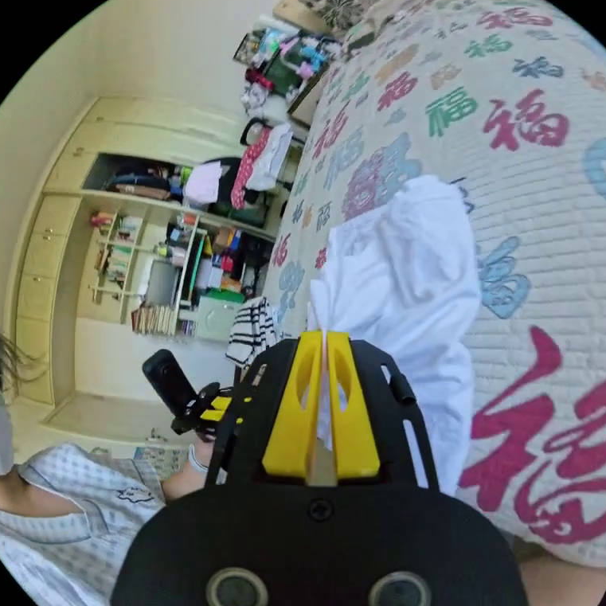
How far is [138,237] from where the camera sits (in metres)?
2.20

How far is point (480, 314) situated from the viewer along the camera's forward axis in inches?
6.76

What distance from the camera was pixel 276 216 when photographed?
2.49 m

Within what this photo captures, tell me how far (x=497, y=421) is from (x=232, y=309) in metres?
2.43

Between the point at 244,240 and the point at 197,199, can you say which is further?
the point at 244,240

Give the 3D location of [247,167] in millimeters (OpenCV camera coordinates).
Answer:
(-447, -1059, 1588)

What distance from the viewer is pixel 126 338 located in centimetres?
227.0

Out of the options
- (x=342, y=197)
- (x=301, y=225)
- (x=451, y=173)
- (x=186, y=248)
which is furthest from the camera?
(x=186, y=248)

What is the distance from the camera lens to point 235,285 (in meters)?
2.61

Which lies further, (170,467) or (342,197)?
(170,467)

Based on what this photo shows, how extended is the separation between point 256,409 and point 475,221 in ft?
0.88

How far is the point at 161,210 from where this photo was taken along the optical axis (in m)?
2.05

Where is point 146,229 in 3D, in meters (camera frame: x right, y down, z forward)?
(-1.868, -0.927, 2.306)

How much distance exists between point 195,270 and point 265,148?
4.392ft

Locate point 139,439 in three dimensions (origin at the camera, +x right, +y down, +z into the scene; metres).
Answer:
(-1.631, 1.223, 1.580)

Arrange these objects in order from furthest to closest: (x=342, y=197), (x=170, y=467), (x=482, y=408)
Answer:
(x=170, y=467)
(x=342, y=197)
(x=482, y=408)

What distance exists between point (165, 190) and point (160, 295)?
1.13m

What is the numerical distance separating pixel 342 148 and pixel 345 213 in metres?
0.26

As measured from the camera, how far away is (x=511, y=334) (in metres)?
0.14

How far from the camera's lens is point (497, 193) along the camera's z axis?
168mm

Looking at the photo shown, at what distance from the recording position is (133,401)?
227.8cm

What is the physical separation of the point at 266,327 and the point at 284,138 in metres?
1.32

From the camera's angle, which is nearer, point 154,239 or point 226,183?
point 226,183
